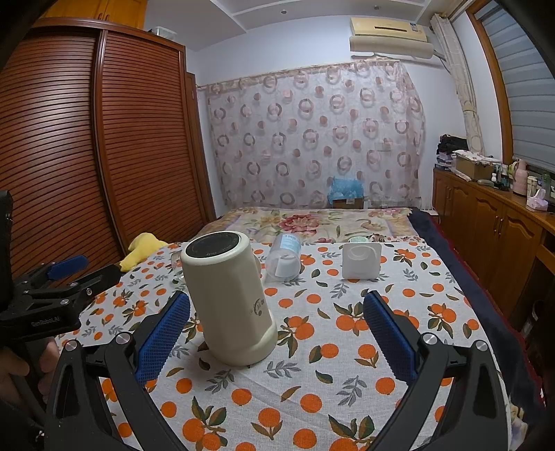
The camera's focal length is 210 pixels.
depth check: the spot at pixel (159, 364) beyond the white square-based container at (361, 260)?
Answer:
No
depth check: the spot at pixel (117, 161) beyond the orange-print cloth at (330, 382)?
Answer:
Yes
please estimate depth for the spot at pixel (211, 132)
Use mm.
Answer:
2198 mm
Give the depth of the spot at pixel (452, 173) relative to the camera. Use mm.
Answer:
1365 mm
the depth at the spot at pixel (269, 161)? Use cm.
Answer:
219.4 cm
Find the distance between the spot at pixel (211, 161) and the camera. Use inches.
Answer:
91.3 in
